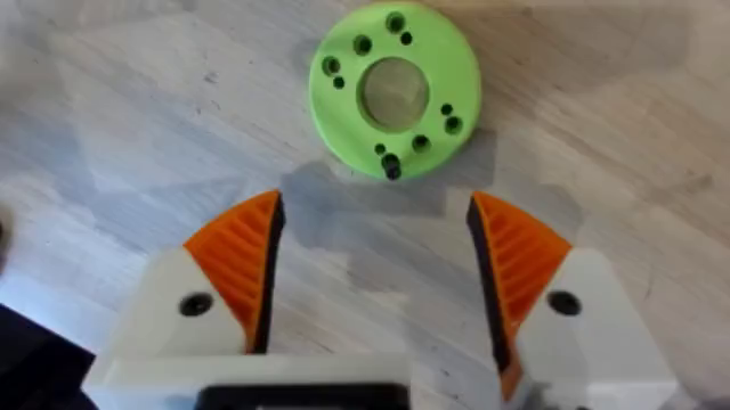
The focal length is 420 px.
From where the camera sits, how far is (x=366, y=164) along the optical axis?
0.23 metres

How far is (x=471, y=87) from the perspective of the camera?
209 mm

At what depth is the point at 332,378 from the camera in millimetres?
109

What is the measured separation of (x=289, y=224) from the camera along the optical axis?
10.51 inches

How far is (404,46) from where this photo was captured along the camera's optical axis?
8.14 inches

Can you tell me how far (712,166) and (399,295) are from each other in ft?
0.63

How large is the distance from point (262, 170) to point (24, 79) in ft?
0.52

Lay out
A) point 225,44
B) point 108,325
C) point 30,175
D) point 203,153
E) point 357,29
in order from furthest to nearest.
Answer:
point 108,325 > point 30,175 > point 203,153 > point 225,44 > point 357,29

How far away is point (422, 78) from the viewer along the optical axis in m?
0.23

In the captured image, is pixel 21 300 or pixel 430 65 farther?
pixel 21 300

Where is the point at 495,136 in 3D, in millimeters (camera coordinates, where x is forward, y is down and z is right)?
(234, -35, 70)

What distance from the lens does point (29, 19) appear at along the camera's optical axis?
0.24 metres

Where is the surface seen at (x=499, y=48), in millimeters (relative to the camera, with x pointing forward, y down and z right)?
(220, -80, 68)

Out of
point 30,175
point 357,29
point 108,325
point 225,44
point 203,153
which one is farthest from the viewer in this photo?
point 108,325

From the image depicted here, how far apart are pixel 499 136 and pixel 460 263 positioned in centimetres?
8.2

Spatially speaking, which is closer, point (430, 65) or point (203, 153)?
point (430, 65)

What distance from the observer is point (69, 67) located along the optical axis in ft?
0.82

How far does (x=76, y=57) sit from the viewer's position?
24.9 centimetres

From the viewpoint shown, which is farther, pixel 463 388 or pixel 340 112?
pixel 463 388

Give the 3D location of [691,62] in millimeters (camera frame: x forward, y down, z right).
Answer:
(211, -70, 163)

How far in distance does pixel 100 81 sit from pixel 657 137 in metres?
0.32

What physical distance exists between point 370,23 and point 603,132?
138 mm

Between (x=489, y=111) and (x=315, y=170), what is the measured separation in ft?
0.35
